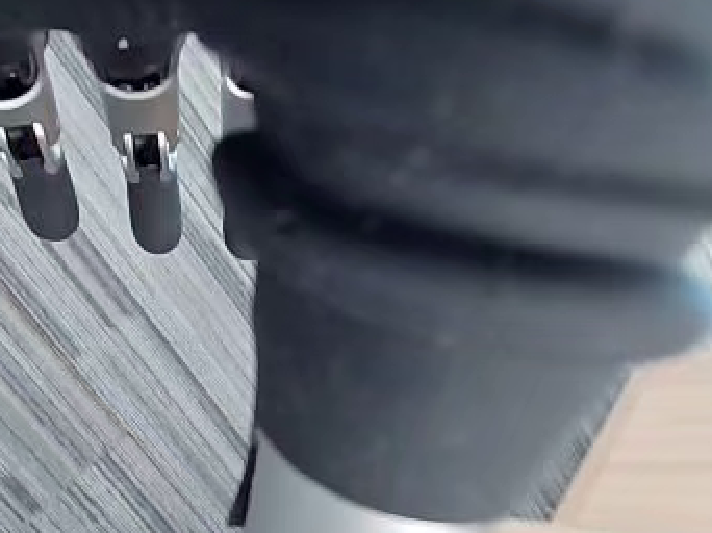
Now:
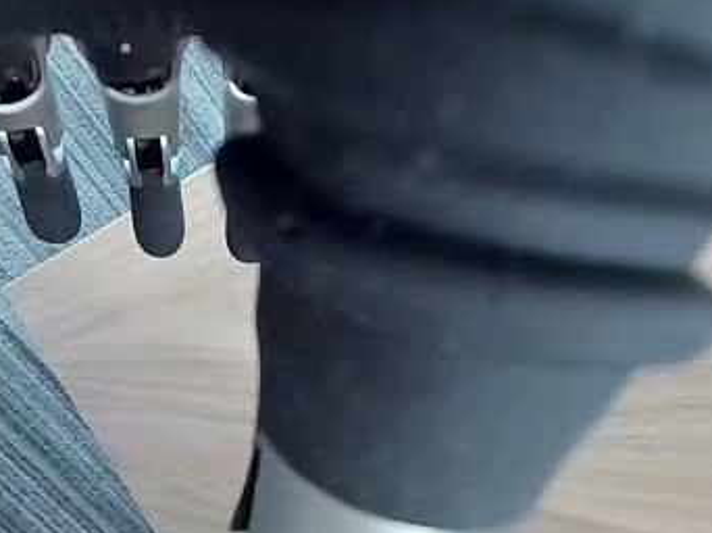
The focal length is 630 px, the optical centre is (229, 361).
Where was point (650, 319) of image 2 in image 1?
on the gripper
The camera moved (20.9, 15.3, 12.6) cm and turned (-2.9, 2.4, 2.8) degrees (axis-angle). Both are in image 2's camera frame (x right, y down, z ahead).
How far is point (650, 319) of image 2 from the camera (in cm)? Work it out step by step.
In image 1: it moves with the camera, so can't triangulate
Depth by eye ≈ 6.3 cm
